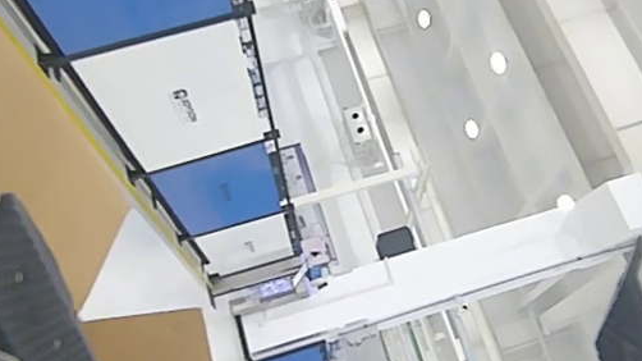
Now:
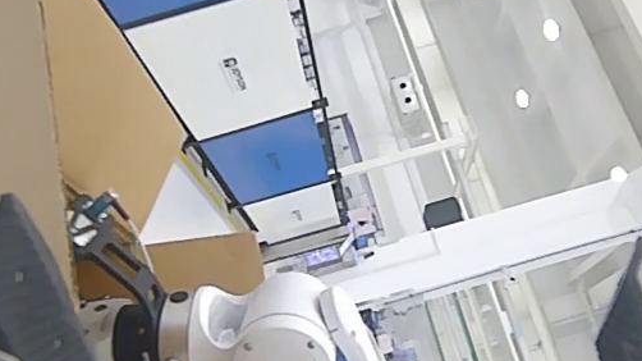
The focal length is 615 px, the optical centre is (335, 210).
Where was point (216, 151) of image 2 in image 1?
[166, 183]
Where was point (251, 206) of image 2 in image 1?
[202, 238]
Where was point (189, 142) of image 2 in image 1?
[138, 174]
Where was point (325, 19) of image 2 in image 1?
[277, 50]
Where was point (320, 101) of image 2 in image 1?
[272, 132]
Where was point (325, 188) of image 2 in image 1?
[277, 219]
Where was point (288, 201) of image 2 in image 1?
[240, 233]
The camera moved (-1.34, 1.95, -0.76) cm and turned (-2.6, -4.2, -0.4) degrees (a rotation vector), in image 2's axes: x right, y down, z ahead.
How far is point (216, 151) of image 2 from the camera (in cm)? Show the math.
In image 1: (166, 183)
Lens distortion: small
With the camera's turn undone = (166, 183) rotated by (2.6, 4.2, 0.4) degrees = (213, 155)
Parallax in y = 155 - 151 = 4 px, too small to triangulate
Estimated depth: about 455.8 cm
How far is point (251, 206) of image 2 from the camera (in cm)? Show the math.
In image 1: (202, 238)
Lens distortion: small
With the camera's turn undone = (202, 238) rotated by (2.6, 4.2, 0.4) degrees = (249, 209)
Parallax in y = 209 - 206 = 3 px, too small to triangulate
Estimated depth: about 544.9 cm
